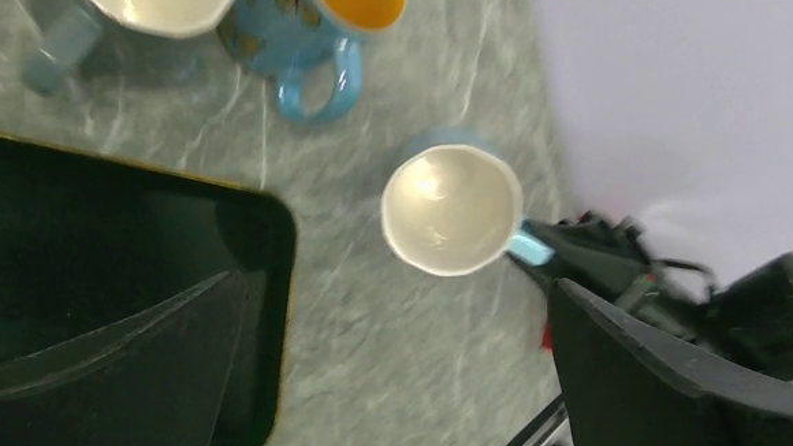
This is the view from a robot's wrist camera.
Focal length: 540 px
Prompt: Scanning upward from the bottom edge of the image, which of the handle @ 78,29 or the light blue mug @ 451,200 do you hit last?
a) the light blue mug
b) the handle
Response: b) the handle

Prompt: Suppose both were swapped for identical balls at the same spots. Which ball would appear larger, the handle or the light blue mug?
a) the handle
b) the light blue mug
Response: a) the handle

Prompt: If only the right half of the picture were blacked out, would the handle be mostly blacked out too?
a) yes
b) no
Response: b) no

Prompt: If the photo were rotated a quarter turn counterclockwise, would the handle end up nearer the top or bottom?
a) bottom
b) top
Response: a) bottom

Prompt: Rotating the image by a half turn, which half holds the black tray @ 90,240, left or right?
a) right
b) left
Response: a) right

